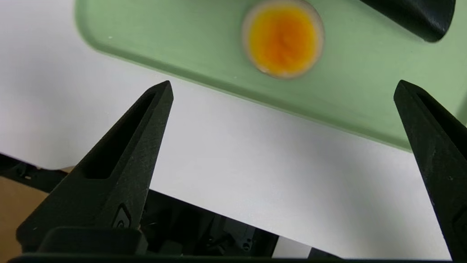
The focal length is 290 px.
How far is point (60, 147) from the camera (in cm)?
33.9
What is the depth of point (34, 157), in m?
0.35
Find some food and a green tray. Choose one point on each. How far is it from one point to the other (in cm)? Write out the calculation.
Food: pixel (284, 34), depth ≈ 24.3 cm
Green tray: pixel (159, 12), depth ≈ 28.0 cm
Gap across the image ≈ 12.0 cm
Depth gap = 28.0 − 24.3 = 3.7 cm
Straight-line distance = √(gap across the image² + depth gap²) = √(12.0² + 3.7²) = 12.6 cm
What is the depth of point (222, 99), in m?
0.29
